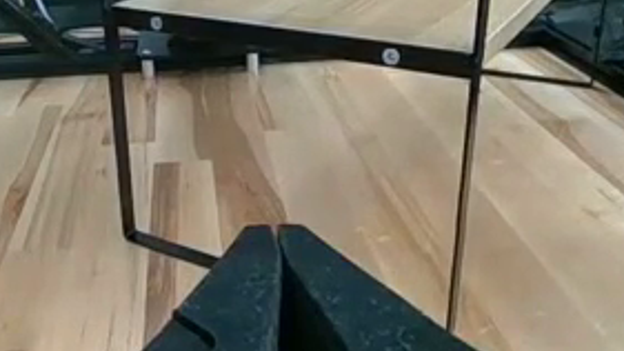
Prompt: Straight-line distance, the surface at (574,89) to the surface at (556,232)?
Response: Approximately 26.1cm

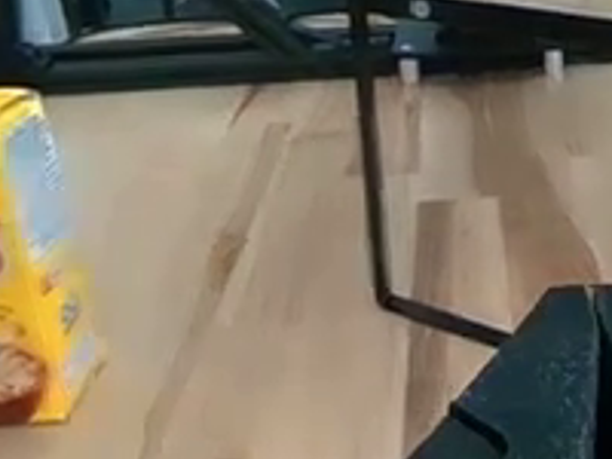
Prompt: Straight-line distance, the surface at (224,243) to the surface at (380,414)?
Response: Approximately 17.6cm

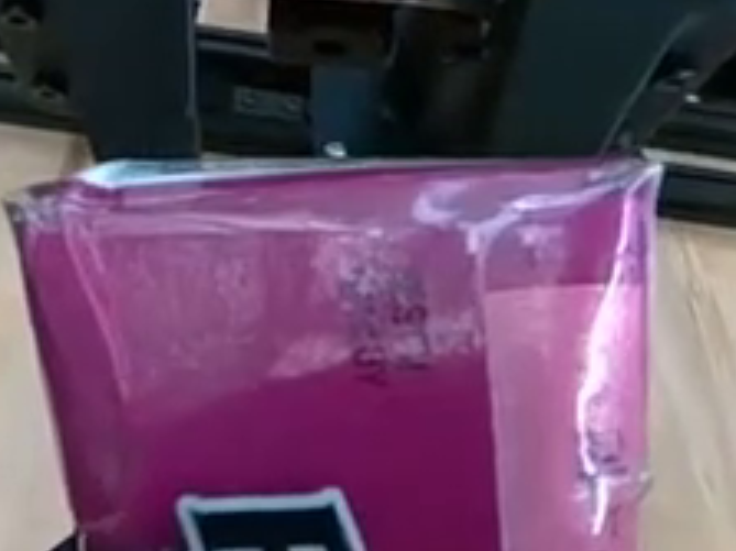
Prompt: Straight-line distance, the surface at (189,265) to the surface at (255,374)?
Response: Approximately 0.8cm

